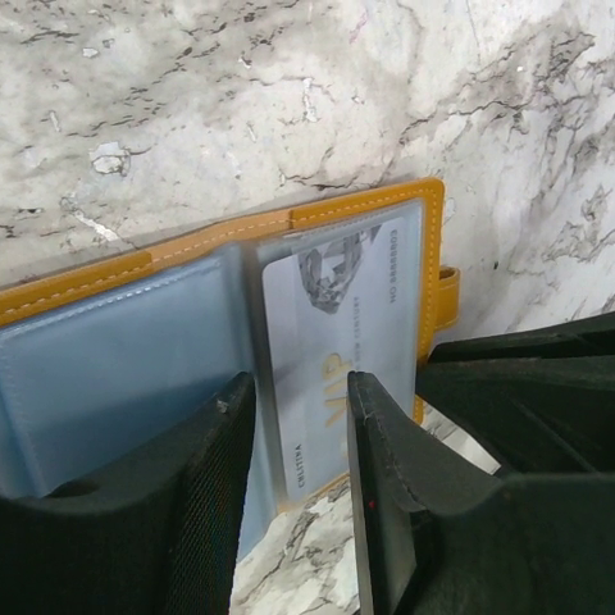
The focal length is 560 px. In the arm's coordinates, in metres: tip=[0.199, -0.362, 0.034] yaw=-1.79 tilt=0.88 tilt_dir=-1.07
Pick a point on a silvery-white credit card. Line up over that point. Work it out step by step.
Silvery-white credit card: at (337, 320)
Spot straight below the gripper: (278, 371)
Gap right in the image ≈ 0.022 m
Gap up in the image ≈ 0.011 m
Image right, in the arm's axes = (cos(yaw), sin(yaw)) = (cos(-1.79), sin(-1.79)) = (-0.217, -0.976)
Image up, in the arm's axes = (-sin(yaw), cos(yaw)) = (0.976, -0.217)
Move = gap right × image right + gap up × image up = 0.022 × (-0.217, -0.976) + 0.011 × (0.976, -0.217) = (0.006, -0.024) m
Target = tip + move = (0.199, -0.362) + (0.006, -0.024) = (0.205, -0.386) m
Distance to move = √(0.006² + (-0.024)²) = 0.025 m
Lined up to begin with (within 0.02 m)? 0.025 ≥ 0.02, so no
